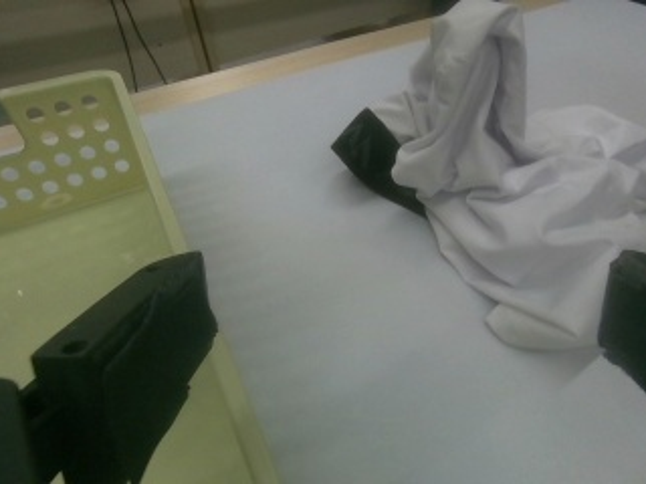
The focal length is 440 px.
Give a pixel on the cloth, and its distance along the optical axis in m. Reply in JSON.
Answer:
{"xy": [527, 202], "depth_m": 0.224}

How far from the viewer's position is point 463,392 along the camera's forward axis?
197 mm

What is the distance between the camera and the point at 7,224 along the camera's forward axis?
30.1 cm

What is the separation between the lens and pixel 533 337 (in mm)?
201

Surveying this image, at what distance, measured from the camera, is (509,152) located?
0.235 meters

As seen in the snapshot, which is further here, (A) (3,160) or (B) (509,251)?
(A) (3,160)

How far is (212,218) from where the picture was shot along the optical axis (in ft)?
0.987

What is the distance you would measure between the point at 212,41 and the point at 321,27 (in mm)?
407

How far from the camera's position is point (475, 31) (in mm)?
204

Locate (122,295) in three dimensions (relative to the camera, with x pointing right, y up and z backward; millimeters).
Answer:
(-34, -9, -78)

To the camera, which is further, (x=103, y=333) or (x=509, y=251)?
(x=509, y=251)

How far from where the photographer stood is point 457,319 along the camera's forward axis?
0.225 meters

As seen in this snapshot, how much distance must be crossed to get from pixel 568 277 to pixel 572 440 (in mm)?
74

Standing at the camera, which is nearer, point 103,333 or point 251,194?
point 103,333

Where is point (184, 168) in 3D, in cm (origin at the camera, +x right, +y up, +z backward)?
(-10.5, 5.6, -34.6)

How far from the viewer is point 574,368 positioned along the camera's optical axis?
0.653 ft

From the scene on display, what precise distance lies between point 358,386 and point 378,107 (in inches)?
6.81

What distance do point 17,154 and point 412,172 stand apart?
0.241 m
